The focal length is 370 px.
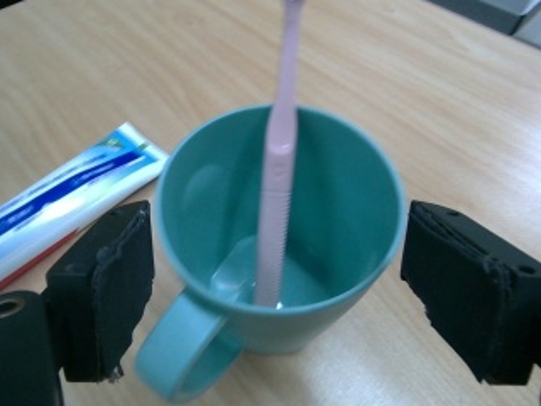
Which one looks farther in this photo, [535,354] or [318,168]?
[318,168]

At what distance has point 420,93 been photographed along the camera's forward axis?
30.8cm

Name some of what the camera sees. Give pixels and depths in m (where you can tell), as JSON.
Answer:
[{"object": "toothbrush", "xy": [278, 159], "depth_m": 0.149}, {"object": "teal mug", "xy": [360, 279]}]

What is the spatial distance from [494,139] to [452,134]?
0.03 metres

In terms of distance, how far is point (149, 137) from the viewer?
0.28 metres

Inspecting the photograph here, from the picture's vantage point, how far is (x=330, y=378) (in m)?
0.19

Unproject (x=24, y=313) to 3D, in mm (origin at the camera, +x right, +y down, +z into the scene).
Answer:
(-41, 19, 59)

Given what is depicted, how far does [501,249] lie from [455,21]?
0.37 metres

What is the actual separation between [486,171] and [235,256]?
0.606 ft

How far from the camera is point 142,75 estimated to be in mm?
316

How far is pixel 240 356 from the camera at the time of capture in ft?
0.63

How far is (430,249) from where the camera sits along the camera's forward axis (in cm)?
9.0

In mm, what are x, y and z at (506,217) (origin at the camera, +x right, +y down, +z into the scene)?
(151, 9, 245)

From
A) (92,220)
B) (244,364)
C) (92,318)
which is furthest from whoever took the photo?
(92,220)

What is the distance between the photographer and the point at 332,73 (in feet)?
1.05

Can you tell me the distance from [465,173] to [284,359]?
0.18 metres

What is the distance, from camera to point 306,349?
0.20 m

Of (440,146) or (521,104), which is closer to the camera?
(440,146)
